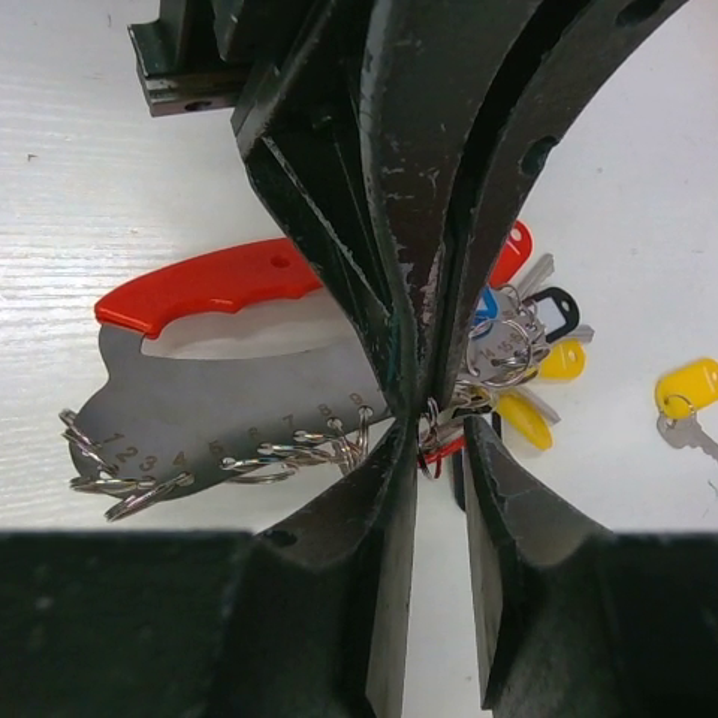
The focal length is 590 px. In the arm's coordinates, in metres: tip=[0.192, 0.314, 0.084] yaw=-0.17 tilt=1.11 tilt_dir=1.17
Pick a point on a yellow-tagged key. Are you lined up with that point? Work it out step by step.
Yellow-tagged key: at (693, 388)
Where the gripper would land if lowered vertically: (356, 437)
Error right in the image ≈ 0.167 m
Error up in the image ≈ 0.027 m
Image right, in the arm's axes = (cos(yaw), sin(yaw)) = (cos(-0.17), sin(-0.17)) = (0.986, -0.169)
Image up, in the arm's axes = (-sin(yaw), cos(yaw)) = (0.169, 0.986)
Move = error right · image right + error up · image up = 0.167 · (0.986, -0.169) + 0.027 · (0.169, 0.986) = (0.169, -0.002) m
New position = tip + move = (0.192, 0.314) + (0.169, -0.002) = (0.361, 0.312) m
Length of the move = √(0.169² + (-0.002)²) = 0.169 m
Lined up (within 0.02 m)? 0.169 ≥ 0.02, so no
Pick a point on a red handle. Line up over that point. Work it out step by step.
Red handle: at (237, 277)
Where the gripper would land if lowered vertically: (356, 437)
Error right in the image ≈ -0.046 m
Error up in the image ≈ 0.052 m
Image right, in the arm's axes = (cos(yaw), sin(yaw)) = (cos(-0.17), sin(-0.17)) = (0.986, -0.169)
Image up, in the arm's axes = (-sin(yaw), cos(yaw)) = (0.169, 0.986)
Move = error right · image right + error up · image up = -0.046 · (0.986, -0.169) + 0.052 · (0.169, 0.986) = (-0.037, 0.059) m
New position = tip + move = (0.192, 0.314) + (-0.037, 0.059) = (0.155, 0.373) m
Length of the move = √((-0.037)² + 0.059²) = 0.070 m
Already lined up (within 0.02 m)? 0.070 ≥ 0.02, so no
